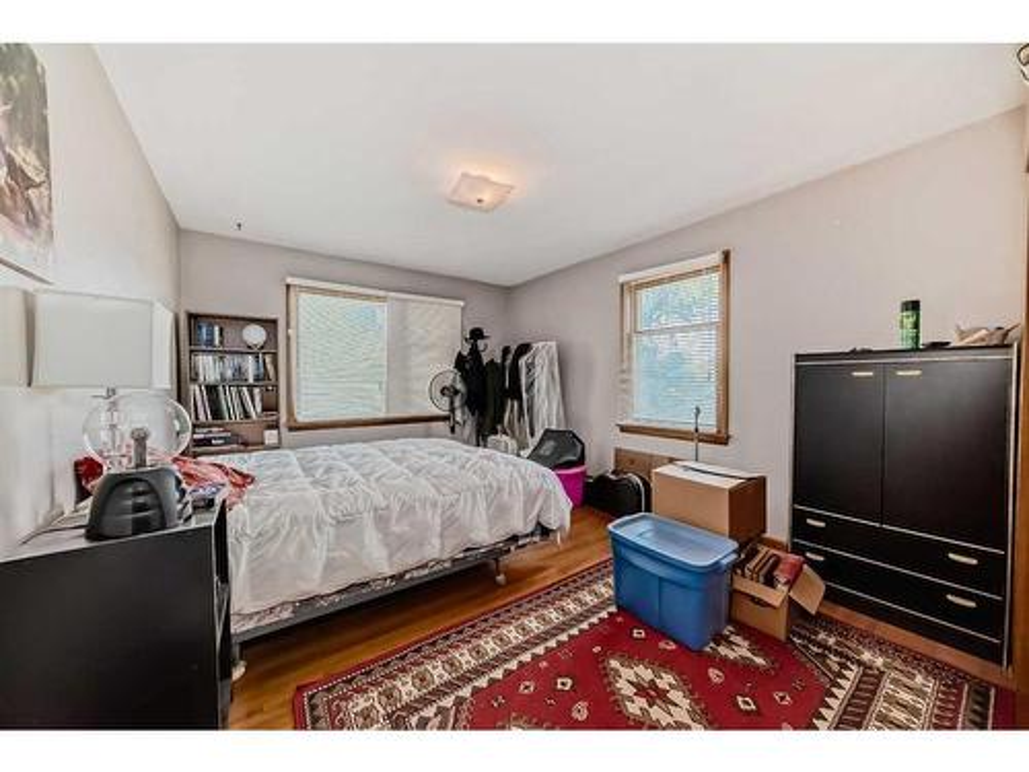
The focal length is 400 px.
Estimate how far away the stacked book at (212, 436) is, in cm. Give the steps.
Edge pixels: (192, 438), (238, 437)
True size ≈ 37.7 cm
Size in the image = √((238 − 192)² + (438 − 437)²) = 46 px
Distance from the camera = focal length × true size ÷ size in the image = 400 × 37.7 ÷ 46 = 327.8 cm
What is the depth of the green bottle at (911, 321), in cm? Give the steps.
Edge pixels: (910, 299), (909, 348)
True size ≈ 23.5 cm
Size in the image = √((910 − 909)² + (348 − 299)²) = 49 px
Distance from the camera = focal length × true size ÷ size in the image = 400 × 23.5 ÷ 49 = 191.8 cm
